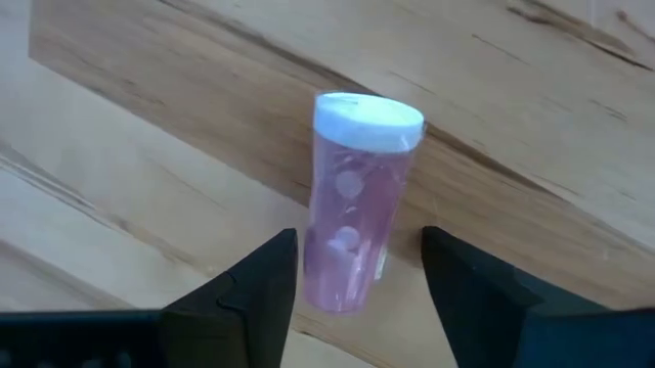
Please give the horizontal and the vertical move that line up the jaws with the pink medicine bottle.

left 0.2 inches; up 0.7 inches

How far up or down in the gripper frame must the TCP shift to be aligned with the white cap?

up 1.7 inches

